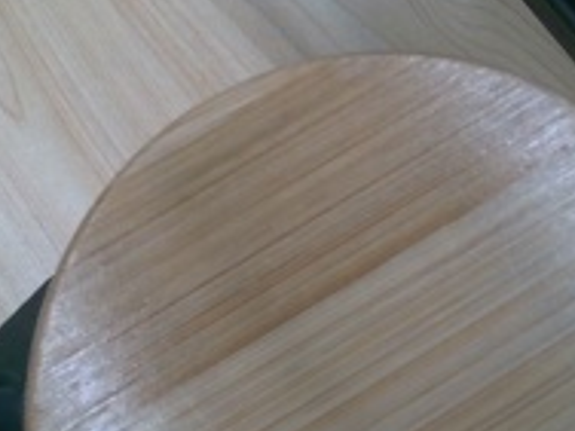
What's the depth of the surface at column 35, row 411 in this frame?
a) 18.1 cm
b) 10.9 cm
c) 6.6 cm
c
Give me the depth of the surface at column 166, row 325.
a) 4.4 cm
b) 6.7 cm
b
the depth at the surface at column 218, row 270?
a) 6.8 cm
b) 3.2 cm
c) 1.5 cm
a
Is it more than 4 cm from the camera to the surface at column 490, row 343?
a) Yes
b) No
a
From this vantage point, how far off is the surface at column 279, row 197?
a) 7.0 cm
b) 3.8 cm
a
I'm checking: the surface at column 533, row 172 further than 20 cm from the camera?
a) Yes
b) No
b
